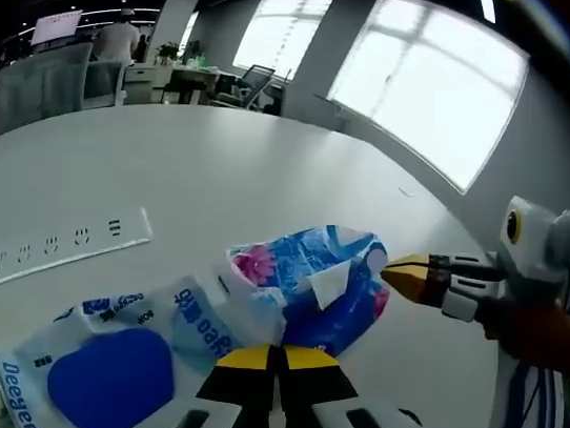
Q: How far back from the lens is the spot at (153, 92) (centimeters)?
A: 201.7 cm
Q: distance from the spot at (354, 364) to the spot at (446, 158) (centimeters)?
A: 176.5 cm
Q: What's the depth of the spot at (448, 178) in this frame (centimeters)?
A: 135.0 cm
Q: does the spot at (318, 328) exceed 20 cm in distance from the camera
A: no
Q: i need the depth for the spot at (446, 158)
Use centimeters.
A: 134.8 cm
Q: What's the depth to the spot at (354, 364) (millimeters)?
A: 171 mm
